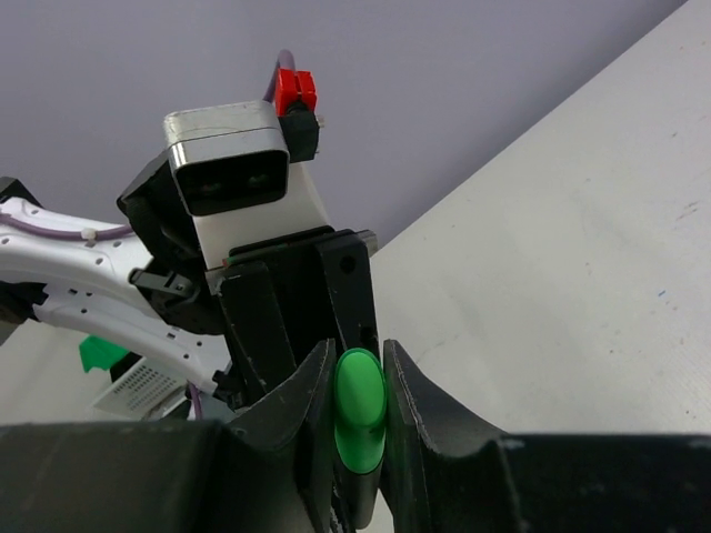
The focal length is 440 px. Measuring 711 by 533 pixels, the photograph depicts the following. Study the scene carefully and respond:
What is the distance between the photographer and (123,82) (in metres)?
0.57

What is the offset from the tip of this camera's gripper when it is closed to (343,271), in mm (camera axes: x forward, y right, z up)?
(40, -8, 19)

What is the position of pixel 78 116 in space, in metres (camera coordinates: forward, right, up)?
(0.583, -0.386, 0.213)

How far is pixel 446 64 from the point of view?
61.8 cm

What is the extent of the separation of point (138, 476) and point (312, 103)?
167 mm

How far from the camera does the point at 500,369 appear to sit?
16.73 inches

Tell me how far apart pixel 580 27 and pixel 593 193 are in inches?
11.68

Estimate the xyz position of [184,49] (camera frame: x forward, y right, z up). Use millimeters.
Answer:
(556, -231, 288)

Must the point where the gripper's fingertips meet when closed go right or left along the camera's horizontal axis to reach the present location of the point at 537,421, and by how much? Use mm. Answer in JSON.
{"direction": "right", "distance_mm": 147}

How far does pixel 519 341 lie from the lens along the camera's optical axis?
0.43 m

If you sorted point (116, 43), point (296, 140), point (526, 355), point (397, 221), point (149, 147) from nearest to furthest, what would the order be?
1. point (296, 140)
2. point (526, 355)
3. point (116, 43)
4. point (149, 147)
5. point (397, 221)

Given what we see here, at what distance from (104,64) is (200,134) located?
532 mm

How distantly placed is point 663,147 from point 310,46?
44.2 centimetres

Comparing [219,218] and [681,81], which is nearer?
[219,218]

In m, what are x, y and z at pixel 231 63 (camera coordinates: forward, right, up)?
(0.576, -0.176, 0.278)

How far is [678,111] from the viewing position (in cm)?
46.5

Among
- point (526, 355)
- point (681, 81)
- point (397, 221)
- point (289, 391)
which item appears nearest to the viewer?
point (289, 391)

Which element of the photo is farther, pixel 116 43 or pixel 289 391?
pixel 116 43

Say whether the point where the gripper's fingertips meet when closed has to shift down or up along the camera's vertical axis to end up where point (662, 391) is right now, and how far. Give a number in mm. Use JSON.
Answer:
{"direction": "down", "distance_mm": 68}

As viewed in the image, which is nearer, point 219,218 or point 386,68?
point 219,218

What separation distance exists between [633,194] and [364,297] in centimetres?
38.1

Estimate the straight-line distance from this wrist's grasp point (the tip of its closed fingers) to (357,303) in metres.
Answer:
0.04

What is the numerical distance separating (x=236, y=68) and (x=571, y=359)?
535mm

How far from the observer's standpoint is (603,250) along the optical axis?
42.4 centimetres

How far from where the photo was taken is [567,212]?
489 millimetres

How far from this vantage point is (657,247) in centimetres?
38.8

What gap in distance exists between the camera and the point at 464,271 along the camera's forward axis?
548 mm
